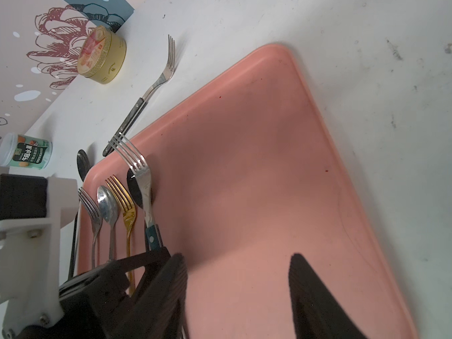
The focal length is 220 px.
> Tool tip moves 40 millimetres along its heading. Still short of the pink tray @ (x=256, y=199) afterwards?
yes
> Measure the sideways offset of the pink tray from the jaws.
right 19 millimetres
